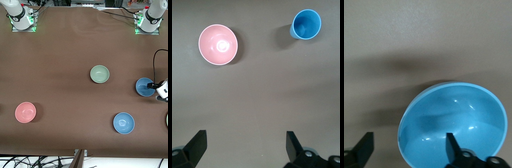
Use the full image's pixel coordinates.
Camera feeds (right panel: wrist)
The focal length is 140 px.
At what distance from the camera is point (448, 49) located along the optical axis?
0.612 feet

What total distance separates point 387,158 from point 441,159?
92 millimetres

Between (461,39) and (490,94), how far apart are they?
83 mm

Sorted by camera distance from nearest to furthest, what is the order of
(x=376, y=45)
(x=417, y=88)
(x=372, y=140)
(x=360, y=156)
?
(x=360, y=156), (x=372, y=140), (x=376, y=45), (x=417, y=88)

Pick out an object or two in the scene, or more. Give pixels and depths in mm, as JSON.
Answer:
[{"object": "blue bowl", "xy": [459, 112], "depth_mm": 201}]

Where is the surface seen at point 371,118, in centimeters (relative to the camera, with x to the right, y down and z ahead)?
(-8.5, 5.1, 19.6)

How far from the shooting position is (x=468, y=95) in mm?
183

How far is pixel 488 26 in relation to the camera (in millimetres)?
187

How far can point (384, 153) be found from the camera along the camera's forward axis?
218mm

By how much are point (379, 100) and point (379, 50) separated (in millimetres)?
70

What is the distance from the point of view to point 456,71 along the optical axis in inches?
7.76

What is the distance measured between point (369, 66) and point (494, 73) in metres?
0.179

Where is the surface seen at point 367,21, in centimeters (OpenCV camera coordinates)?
(-7.4, -7.6, 16.1)

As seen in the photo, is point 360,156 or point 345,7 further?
point 345,7

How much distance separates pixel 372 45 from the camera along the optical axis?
16.9 centimetres

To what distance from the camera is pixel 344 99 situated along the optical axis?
182mm

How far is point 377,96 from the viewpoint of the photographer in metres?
0.189
